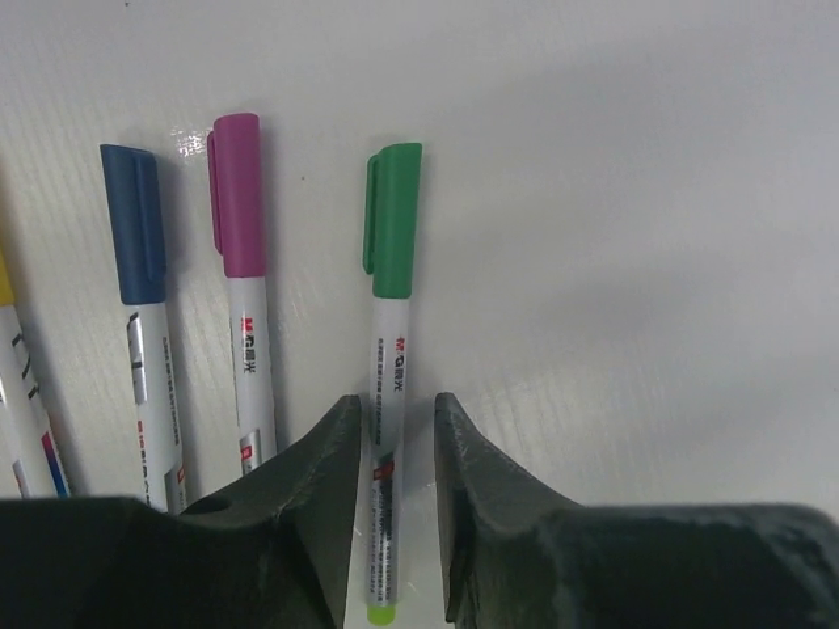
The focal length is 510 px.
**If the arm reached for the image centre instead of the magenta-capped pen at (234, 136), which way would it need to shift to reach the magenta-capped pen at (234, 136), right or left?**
left

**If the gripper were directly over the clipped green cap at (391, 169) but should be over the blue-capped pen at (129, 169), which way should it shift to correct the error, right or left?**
left

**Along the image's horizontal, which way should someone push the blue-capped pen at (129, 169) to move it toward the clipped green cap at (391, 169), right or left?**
right

